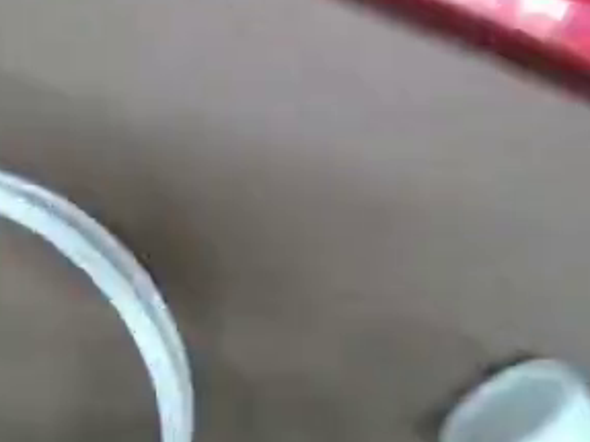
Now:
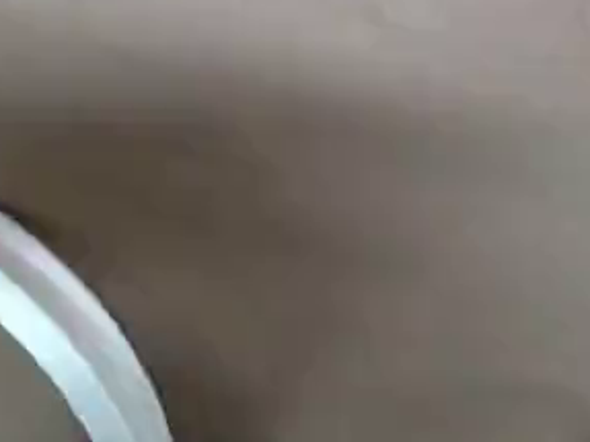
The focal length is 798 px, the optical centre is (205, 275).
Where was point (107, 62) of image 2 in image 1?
[166, 104]
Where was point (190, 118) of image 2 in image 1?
[216, 141]
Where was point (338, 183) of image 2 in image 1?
[309, 187]
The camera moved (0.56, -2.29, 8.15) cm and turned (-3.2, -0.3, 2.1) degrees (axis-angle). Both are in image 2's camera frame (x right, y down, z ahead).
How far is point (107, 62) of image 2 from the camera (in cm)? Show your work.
Same point in image 1: (166, 104)
Lens distortion: small
Without the rotation = (166, 104) rotated by (3.2, 0.3, -2.1) degrees = (163, 58)
Parallax in x = 163 − 107 = 56 px
Pixels from centre = 163 − 205 = -42 px
Depth = (focal length × move right − pixels from centre × move ahead) ÷ parallax = (798 × 0.56 − (-42) × 8.15) ÷ 56 = (446.88 − (-342.3)) ÷ 56 = 789.18 ÷ 56 = 14.1 cm
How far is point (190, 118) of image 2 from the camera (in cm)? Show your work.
Same point in image 1: (216, 141)
Lens distortion: small
Without the rotation = (216, 141) rotated by (3.2, 0.3, -2.1) degrees = (215, 94)
Parallax in x = 215 − 190 = 25 px
Pixels from centre = 215 − 205 = 10 px
Depth = (focal length × move right − pixels from centre × move ahead) ÷ parallax = (798 × 0.56 − 10 × 8.15) ÷ 25 = (446.88 − 81.5) ÷ 25 = 365.38 ÷ 25 = 14.6 cm
